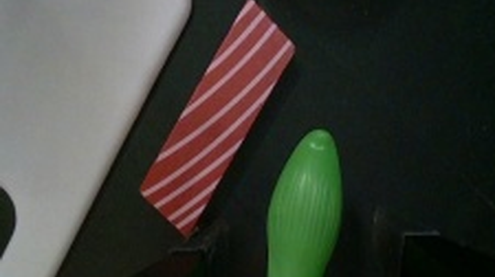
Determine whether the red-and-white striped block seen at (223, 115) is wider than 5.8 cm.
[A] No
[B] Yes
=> A
